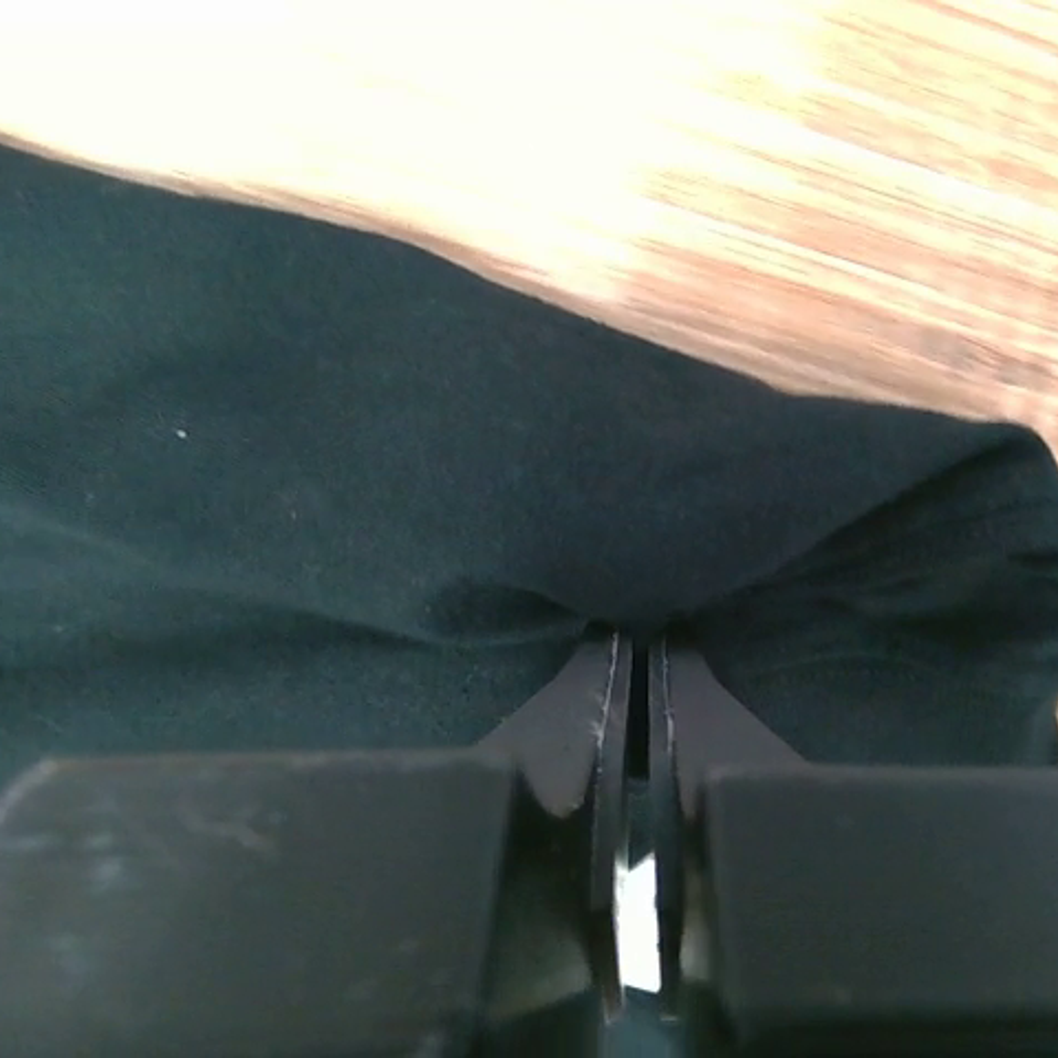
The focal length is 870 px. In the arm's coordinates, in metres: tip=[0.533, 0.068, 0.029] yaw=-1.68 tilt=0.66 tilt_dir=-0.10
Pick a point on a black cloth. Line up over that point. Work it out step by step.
Black cloth: pixel (298, 486)
Going straight down, the gripper lands at: (643, 615)
Gap right in the picture ~ -0.062 m
Gap up in the picture ~ 0.023 m
Picture right, in the arm's axes = (cos(yaw), sin(yaw)) = (cos(-1.68), sin(-1.68)) = (-0.109, -0.994)
Picture up, in the arm's axes = (-sin(yaw), cos(yaw)) = (0.994, -0.109)
Move = gap right * picture right + gap up * picture up = -0.062 * (-0.109, -0.994) + 0.023 * (0.994, -0.109) = (0.030, 0.059) m
Goal = tip + move = (0.533, 0.068) + (0.030, 0.059) = (0.563, 0.127) m
Distance to move = sqrt(0.030**2 + 0.059**2) = 0.066 m
Lined up to begin with (within 0.02 m)? 0.066 >= 0.02, so no
